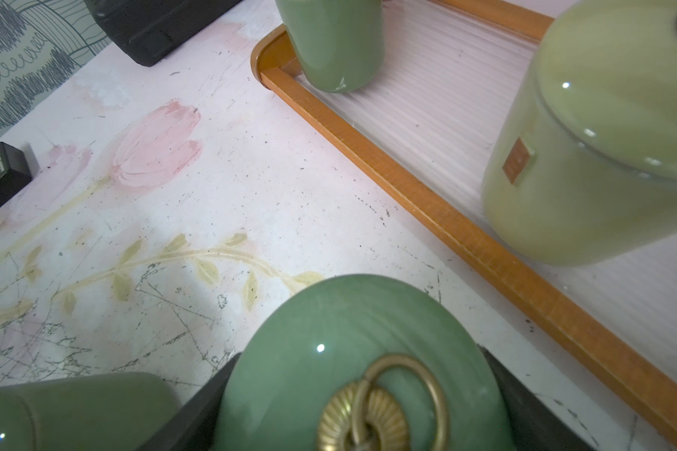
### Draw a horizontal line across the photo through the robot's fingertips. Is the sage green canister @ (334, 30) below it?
No.

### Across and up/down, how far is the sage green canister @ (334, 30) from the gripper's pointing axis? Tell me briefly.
The gripper should go 1.7cm left and 11.9cm up.

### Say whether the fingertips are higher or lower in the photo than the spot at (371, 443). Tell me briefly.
In the photo, the fingertips appear higher than the spot at (371, 443).

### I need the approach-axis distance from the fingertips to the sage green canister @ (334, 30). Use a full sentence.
The axial distance from the jaws to the sage green canister @ (334, 30) is 14.3cm.

